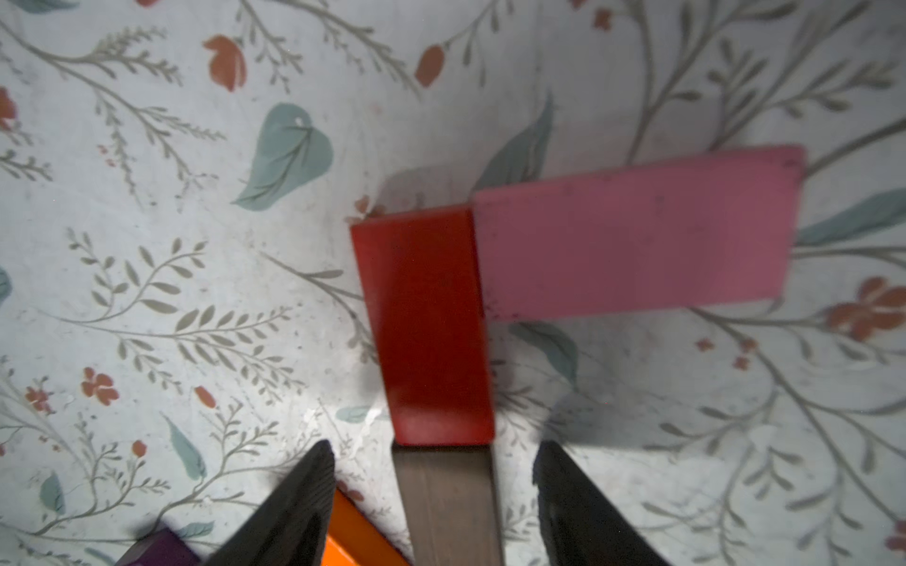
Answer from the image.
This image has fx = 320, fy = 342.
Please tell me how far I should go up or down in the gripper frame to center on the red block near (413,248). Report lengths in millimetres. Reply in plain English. The up/down move of the end effector in its own frame that lines it up with the red block near (413,248) is 61 millimetres up.
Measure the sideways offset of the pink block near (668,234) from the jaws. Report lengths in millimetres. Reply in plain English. Measured sideways from the fingers, the position of the pink block near (668,234) is 45 millimetres to the right.
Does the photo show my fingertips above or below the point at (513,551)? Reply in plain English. The fingertips appear above the point at (513,551) in the photo.
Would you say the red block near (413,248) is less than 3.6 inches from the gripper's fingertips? yes
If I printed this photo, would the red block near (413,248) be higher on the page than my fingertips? Yes.
